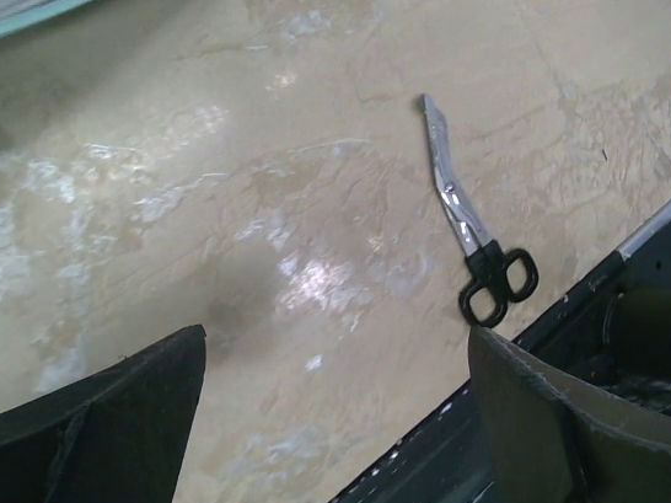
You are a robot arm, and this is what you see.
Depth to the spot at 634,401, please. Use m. 0.32 meters, roughly.
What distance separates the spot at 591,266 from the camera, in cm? Around 33 centimeters.
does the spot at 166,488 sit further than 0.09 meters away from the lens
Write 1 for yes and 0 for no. 1
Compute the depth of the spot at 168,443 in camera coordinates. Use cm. It's roughly 12 centimeters from the lens.
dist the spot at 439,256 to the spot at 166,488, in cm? Best guess: 20 centimeters.
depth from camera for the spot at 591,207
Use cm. Depth: 33 centimeters.
